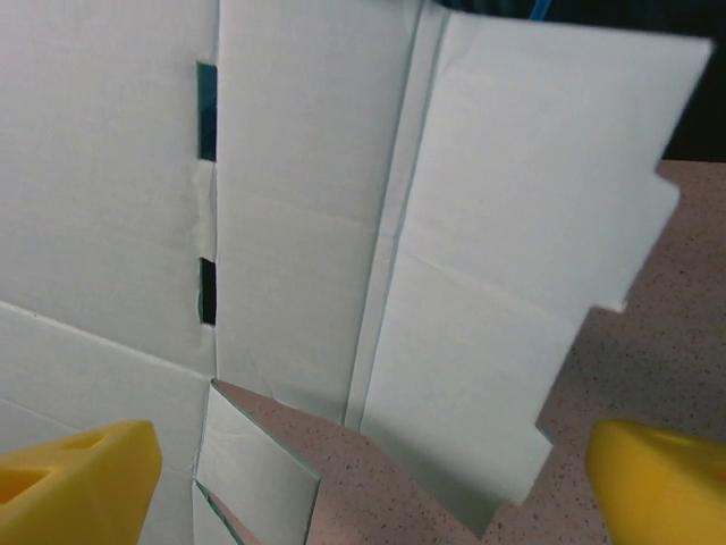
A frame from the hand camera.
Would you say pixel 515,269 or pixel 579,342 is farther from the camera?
Pixel 579,342.
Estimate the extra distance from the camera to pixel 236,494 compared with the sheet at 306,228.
3cm.
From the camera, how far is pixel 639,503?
8cm.
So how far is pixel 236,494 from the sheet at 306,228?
8cm.
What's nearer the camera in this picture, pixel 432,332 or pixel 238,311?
Pixel 432,332.
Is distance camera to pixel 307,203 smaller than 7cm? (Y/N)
N.
